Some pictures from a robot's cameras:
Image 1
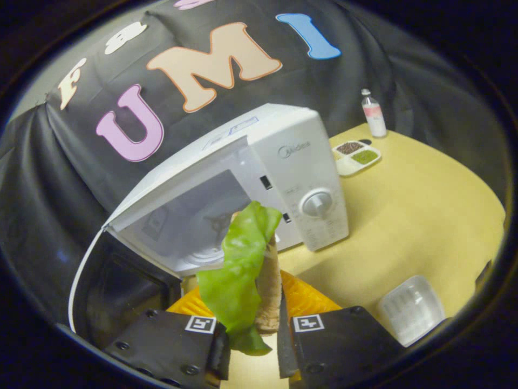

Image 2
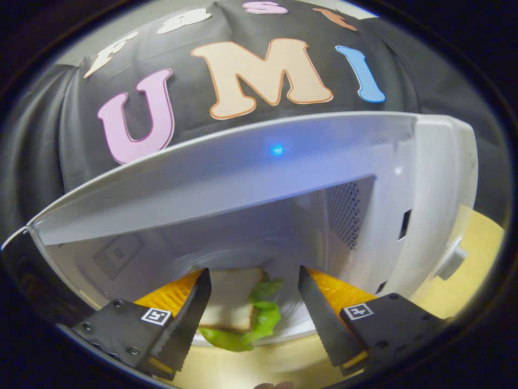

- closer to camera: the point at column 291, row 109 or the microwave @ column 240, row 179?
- the microwave @ column 240, row 179
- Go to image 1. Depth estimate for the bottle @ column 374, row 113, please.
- 40.0 centimeters
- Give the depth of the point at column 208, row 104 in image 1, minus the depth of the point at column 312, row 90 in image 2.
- 7.4 centimeters
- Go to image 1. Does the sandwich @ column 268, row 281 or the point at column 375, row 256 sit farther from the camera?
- the point at column 375, row 256
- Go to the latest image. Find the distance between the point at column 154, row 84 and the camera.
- 33.9 centimeters
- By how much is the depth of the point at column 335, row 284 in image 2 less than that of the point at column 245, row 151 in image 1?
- 10.2 centimeters
